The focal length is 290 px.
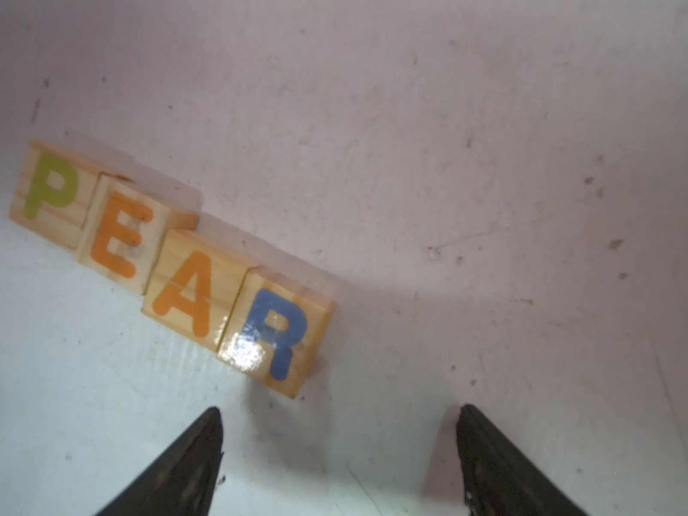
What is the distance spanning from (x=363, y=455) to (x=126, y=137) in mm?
142

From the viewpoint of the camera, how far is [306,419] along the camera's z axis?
0.11 m

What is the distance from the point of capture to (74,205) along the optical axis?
0.10 meters

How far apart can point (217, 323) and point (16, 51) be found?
13.0 centimetres

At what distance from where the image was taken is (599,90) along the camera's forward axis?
90 mm

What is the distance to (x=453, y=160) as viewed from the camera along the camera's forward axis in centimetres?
9.6

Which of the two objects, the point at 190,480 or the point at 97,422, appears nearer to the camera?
the point at 190,480

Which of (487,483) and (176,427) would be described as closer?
(487,483)

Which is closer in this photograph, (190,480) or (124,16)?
(190,480)

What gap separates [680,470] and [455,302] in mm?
87

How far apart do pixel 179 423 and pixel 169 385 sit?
0.01 m

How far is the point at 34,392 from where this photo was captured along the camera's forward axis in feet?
0.39

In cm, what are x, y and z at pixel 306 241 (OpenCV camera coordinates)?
(-1.4, -0.6, 10.4)

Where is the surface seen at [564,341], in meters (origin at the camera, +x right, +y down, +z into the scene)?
(0.073, 0.026, 0.095)

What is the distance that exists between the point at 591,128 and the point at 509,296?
0.06 m

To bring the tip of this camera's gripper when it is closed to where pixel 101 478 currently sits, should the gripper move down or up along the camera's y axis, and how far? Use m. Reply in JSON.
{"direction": "down", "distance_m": 0.032}

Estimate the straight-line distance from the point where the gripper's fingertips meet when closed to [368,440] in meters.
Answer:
0.02

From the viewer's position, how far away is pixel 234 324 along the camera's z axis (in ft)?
0.32

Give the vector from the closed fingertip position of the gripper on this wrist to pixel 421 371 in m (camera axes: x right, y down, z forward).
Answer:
(0.026, -0.013, 0.006)

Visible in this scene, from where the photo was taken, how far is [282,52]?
0.10 m

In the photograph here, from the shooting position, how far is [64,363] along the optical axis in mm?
117

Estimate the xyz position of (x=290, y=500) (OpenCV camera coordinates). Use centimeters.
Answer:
(-2.0, 8.6, 11.0)

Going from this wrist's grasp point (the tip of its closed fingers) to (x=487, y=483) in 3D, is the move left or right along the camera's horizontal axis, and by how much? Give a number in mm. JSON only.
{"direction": "right", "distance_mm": 38}

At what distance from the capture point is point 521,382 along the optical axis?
98 mm
